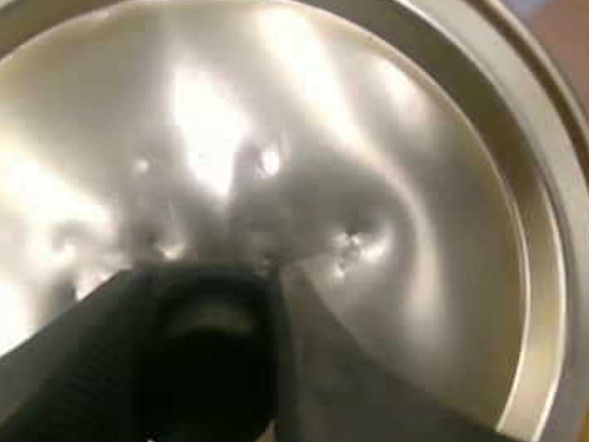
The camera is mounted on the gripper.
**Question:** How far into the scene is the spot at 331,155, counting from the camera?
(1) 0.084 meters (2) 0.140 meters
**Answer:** 2

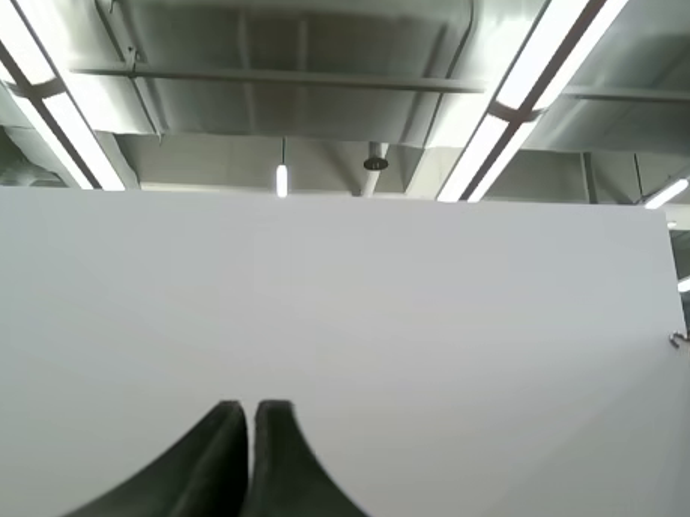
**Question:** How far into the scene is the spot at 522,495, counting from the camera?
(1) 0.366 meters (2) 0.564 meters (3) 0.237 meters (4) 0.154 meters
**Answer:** 2

